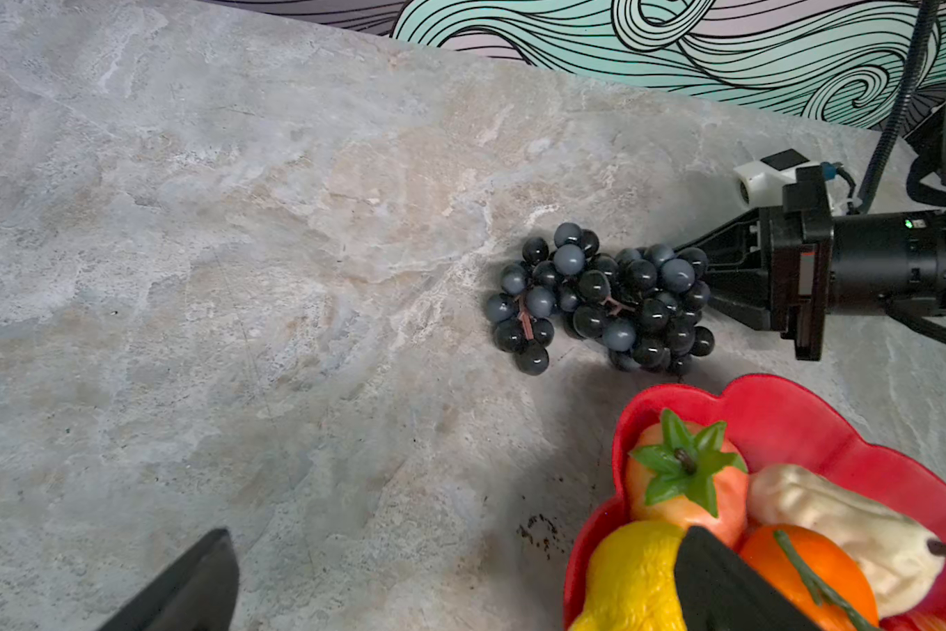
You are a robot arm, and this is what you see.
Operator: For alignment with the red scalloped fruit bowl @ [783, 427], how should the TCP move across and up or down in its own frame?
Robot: Go 18.5 cm right and 10.4 cm down.
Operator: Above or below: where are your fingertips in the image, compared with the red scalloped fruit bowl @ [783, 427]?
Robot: In the image, the fingertips are below the red scalloped fruit bowl @ [783, 427].
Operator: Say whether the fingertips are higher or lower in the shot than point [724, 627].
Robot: The fingertips are higher in the shot.
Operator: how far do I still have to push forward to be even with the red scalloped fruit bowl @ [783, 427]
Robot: Looks like 13.8 cm.
